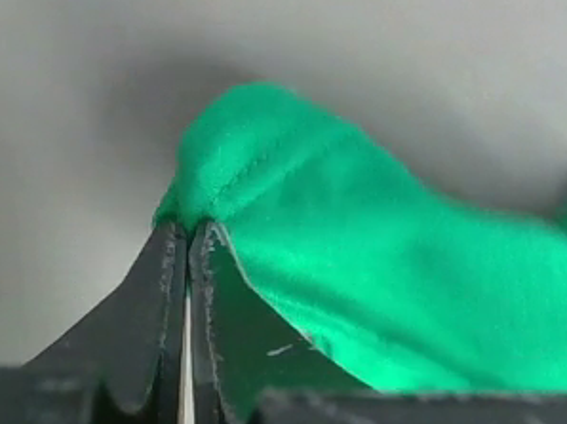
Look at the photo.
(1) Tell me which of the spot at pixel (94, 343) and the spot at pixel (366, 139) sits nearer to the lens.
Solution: The spot at pixel (94, 343)
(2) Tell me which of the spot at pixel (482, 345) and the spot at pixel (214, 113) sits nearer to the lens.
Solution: The spot at pixel (214, 113)
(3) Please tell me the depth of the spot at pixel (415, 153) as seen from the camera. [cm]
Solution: 18.7 cm
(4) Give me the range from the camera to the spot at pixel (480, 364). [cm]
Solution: 19.6 cm
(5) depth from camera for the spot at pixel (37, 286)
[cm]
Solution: 17.7 cm
